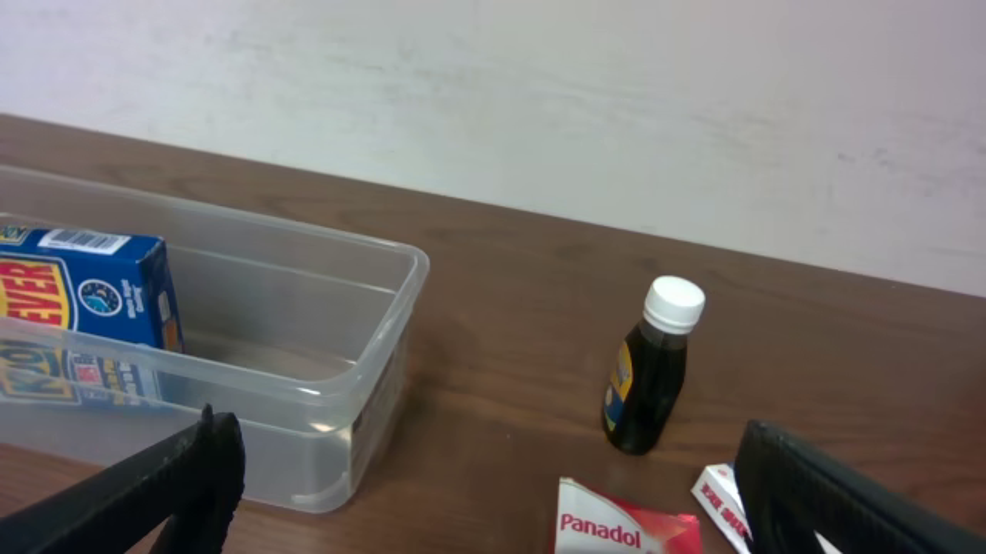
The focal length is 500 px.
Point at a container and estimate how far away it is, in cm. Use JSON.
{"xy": [299, 291], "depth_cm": 32.7}
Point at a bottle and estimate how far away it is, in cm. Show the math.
Location: (649, 371)
Endpoints: (620, 353), (682, 376)
Apparent size = √((682 − 620)² + (376 − 353)²) = 66 px
Real size ≈ 3.7 cm
Distance from the camera = focal length × real size / apparent size = 500 × 3.7 / 66 = 28.0 cm
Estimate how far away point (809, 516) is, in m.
0.075
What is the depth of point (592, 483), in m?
0.297
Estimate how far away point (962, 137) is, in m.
0.501
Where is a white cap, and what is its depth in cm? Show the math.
Location: (675, 299)
Endpoints: (647, 296), (699, 314)
Apparent size = √((699 − 647)² + (314 − 296)²) = 55 px
Real size ≈ 2.9 cm
Distance from the camera = focal length × real size / apparent size = 500 × 2.9 / 55 = 26.4 cm
